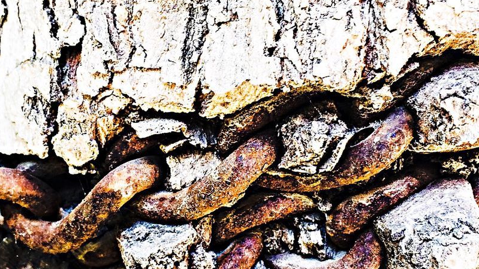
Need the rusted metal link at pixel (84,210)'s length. approx. 4.5 centimeters
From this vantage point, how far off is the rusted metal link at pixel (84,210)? approx. 29.2 centimeters
